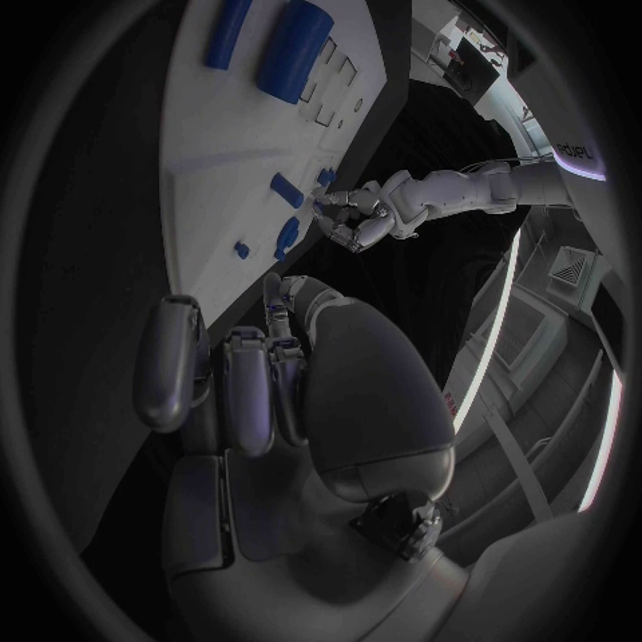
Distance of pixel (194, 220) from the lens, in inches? 4.1 in.
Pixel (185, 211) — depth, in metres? 0.091 m.
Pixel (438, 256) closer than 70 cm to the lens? No.
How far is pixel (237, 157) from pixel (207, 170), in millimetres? 35 mm.
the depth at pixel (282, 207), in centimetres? 24.3 cm.
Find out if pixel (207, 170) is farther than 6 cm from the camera Yes.
